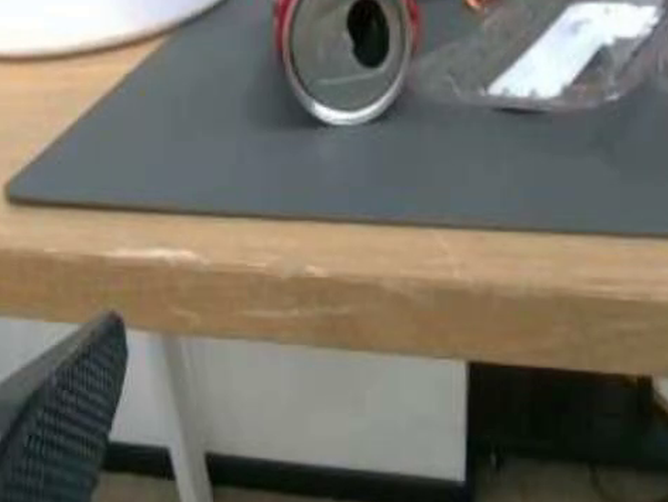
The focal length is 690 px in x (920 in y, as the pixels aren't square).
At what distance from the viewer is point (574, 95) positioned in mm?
257

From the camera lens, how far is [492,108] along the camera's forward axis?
27.2 centimetres

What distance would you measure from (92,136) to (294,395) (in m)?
0.871

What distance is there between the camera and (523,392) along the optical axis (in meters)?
1.240

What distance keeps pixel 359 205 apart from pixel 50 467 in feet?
0.525

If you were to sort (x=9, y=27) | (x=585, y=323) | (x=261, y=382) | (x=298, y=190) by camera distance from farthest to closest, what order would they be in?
(x=261, y=382) → (x=9, y=27) → (x=298, y=190) → (x=585, y=323)

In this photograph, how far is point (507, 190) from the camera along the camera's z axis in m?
0.243

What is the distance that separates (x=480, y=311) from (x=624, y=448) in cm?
105.3

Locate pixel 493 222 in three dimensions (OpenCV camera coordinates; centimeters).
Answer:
(5.3, -0.7, 22.8)

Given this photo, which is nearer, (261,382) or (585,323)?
(585,323)

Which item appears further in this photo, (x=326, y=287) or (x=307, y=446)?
(x=307, y=446)

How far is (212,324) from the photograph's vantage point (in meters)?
0.234

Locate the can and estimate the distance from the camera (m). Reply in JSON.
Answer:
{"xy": [342, 16], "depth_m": 0.279}

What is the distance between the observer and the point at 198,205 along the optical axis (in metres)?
0.254

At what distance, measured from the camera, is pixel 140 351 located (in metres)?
1.152

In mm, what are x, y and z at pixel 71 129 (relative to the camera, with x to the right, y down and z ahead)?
(-121, -42, 319)

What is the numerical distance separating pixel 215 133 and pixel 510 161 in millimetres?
127

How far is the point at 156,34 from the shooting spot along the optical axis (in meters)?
0.423
